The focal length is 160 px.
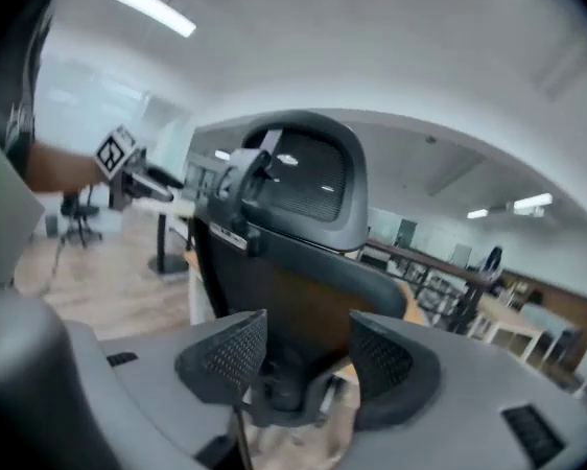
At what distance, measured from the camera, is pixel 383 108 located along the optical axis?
1152 millimetres

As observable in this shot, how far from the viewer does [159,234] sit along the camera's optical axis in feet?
4.959

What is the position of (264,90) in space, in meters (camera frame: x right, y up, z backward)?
(-0.473, 2.182, -1.884)

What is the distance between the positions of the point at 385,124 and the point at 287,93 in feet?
4.399

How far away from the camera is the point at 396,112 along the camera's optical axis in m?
1.098

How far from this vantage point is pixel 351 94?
129.8 centimetres

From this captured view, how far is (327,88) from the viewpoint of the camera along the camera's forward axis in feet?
4.675

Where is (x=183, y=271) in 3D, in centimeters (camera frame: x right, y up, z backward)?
(-140.9, -45.6, -179.0)

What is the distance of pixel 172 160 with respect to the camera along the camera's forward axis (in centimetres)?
263.4

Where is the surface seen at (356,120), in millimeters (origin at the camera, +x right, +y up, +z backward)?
(668, 1251, -1412)

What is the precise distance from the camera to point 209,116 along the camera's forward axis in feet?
8.370

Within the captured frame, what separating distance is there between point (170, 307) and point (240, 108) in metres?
2.877

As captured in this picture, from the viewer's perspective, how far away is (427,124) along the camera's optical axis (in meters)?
0.978

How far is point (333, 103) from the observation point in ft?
4.574

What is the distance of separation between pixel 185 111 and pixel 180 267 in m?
3.005
